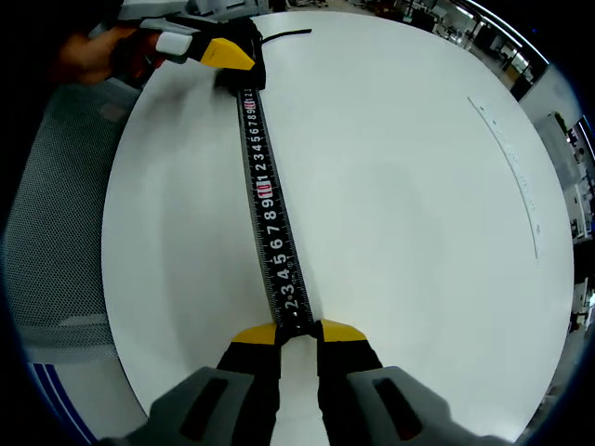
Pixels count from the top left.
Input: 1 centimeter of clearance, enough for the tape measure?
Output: nope
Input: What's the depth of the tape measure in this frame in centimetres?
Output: approximately 11.7 centimeters
